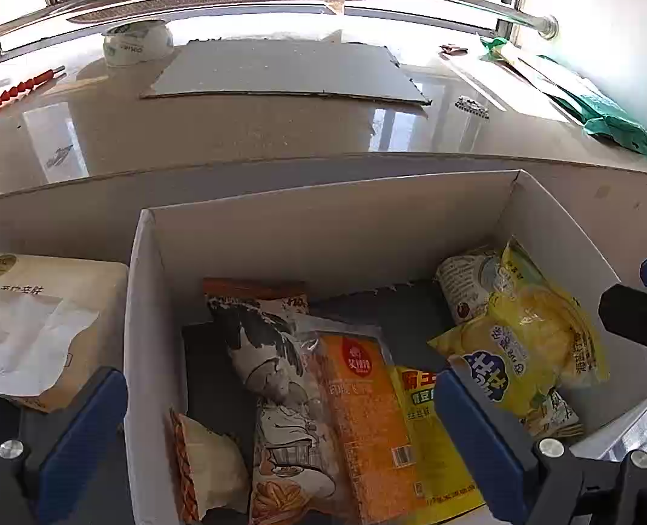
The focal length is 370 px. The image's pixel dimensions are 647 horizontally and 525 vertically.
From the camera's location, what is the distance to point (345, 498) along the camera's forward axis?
178 millimetres

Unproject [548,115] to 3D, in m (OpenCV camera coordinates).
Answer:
(0.298, -0.187, 0.393)

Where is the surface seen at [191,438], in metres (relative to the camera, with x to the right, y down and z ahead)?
(-0.067, 0.092, 0.170)

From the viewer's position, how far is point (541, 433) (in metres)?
0.21

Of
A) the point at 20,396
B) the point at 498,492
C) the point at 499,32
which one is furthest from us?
the point at 499,32

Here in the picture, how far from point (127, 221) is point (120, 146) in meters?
0.06

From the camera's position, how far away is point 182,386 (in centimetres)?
22.6

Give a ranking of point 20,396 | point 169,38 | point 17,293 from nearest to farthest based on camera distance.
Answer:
point 20,396, point 17,293, point 169,38

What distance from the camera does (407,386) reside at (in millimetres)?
245

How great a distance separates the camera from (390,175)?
0.27 metres

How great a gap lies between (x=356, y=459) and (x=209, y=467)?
0.265 feet

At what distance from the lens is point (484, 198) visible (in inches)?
10.77

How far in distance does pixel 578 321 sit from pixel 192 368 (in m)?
0.26

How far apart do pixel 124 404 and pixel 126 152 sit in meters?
0.21

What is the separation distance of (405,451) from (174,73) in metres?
0.41

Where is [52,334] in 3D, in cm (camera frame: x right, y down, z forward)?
(-15.1, 4.1, 16.6)

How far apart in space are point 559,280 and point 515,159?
0.368 ft

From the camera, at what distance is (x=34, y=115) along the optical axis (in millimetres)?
281

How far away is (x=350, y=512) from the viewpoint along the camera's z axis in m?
0.17

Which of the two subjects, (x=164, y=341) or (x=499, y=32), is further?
(x=499, y=32)

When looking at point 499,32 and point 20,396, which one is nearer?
point 20,396

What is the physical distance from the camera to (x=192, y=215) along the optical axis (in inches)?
7.92

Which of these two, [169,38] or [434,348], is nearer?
[434,348]
